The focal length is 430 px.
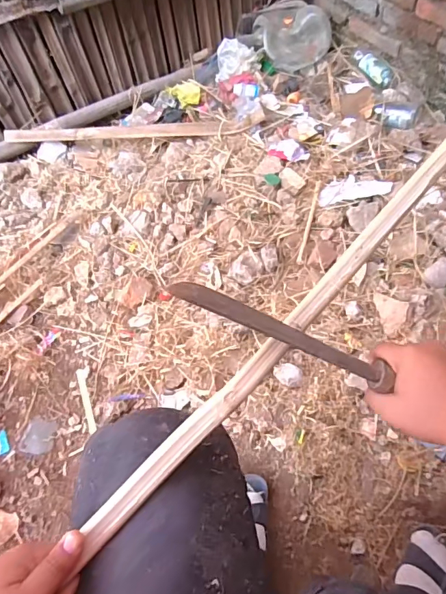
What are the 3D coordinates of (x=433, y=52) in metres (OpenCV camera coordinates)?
(0.576, -0.669, 1.134)

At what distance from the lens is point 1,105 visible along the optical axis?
3.834 feet

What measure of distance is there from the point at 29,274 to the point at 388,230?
0.882 metres

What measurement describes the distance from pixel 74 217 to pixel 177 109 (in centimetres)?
49.2

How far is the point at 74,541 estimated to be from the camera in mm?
367

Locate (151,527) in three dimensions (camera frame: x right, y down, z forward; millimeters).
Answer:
(-61, 200, 376)

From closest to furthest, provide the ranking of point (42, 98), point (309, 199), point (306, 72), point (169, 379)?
1. point (169, 379)
2. point (309, 199)
3. point (42, 98)
4. point (306, 72)

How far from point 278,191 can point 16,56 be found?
755 mm

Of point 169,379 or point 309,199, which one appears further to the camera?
point 309,199

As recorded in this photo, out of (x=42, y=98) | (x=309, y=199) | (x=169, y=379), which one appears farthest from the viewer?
(x=42, y=98)

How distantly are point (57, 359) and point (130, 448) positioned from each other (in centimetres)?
61.4

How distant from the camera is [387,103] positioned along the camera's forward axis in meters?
1.216

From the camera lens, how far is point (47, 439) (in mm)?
872

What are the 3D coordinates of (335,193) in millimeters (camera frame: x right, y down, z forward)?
(289, -266, 1076)

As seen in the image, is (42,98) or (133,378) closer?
(133,378)

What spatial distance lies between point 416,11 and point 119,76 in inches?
33.98

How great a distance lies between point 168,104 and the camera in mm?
1346

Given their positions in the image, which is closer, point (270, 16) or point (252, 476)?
point (252, 476)

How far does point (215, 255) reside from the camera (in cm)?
101.5

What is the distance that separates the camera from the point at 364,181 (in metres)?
1.086

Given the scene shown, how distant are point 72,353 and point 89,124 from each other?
2.298ft

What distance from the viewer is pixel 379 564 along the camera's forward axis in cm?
70.0

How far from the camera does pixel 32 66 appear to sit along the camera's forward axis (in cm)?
116.2
